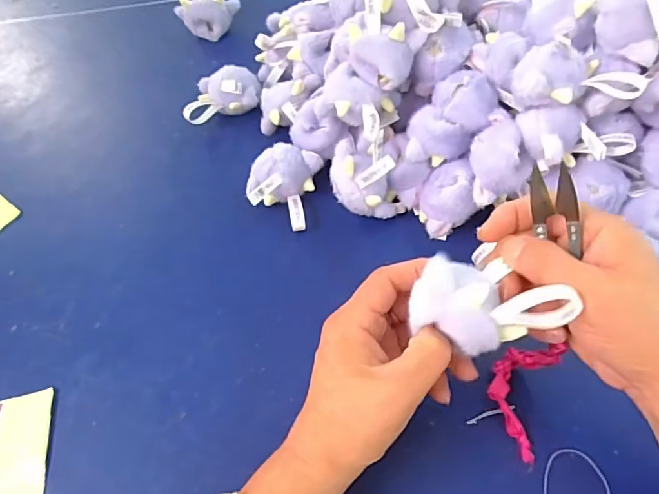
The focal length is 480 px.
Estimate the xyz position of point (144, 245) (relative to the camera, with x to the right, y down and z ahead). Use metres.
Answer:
(-0.168, -0.001, 0.438)

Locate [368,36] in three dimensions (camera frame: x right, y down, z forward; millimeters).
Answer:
(32, -172, 393)

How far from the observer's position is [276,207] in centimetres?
45.2

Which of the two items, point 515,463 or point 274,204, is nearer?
point 515,463

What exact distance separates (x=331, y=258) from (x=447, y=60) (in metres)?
0.193

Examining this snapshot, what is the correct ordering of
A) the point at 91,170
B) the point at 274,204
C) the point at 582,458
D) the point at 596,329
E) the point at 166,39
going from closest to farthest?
1. the point at 596,329
2. the point at 582,458
3. the point at 274,204
4. the point at 91,170
5. the point at 166,39

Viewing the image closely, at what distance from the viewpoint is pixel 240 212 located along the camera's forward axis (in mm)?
456

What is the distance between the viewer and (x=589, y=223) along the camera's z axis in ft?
0.867

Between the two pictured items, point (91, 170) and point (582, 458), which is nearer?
point (582, 458)

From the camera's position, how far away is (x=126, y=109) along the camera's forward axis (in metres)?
0.559

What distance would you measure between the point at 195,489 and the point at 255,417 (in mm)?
59

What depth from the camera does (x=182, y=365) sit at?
371 millimetres

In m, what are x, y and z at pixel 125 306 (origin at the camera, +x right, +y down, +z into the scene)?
(-0.171, 0.050, 0.402)

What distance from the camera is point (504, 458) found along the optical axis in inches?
12.48

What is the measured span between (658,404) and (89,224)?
46.6 centimetres

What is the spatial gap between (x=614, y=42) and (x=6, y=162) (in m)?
0.590

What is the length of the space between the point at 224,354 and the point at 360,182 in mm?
179

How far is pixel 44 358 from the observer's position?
38.1 centimetres

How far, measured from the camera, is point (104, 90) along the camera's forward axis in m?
0.585

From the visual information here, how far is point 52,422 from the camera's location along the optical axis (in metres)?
0.355

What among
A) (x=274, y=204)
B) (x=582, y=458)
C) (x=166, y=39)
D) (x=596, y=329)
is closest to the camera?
(x=596, y=329)

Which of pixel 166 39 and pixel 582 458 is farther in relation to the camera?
pixel 166 39

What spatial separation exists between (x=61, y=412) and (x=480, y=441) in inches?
11.93
